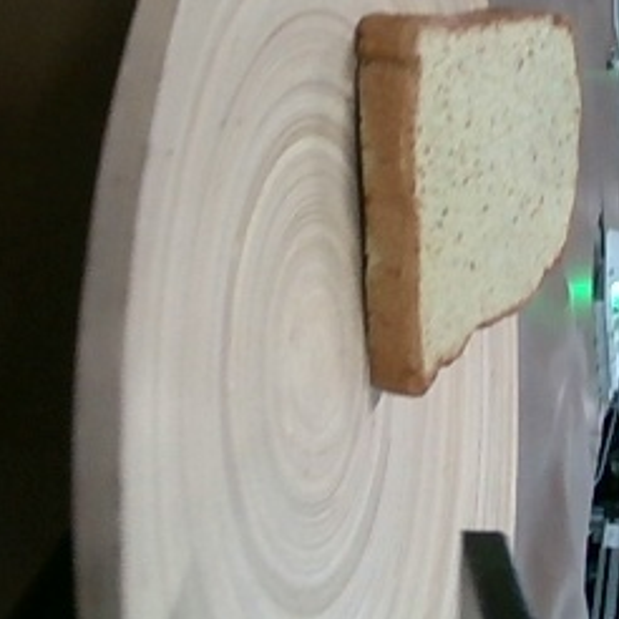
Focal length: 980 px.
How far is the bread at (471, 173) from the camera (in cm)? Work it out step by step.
Physical size ≈ 10.6 cm
Opposite edges: (466, 14), (477, 328)
Apparent size = √((477 − 466)² + (328 − 14)²) = 314 px
Distance from the camera = focal length × physical size / apparent size = 980 × 10.6 / 314 = 33.1 cm
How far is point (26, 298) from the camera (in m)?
0.167
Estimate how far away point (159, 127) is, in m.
0.134
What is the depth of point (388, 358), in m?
0.302
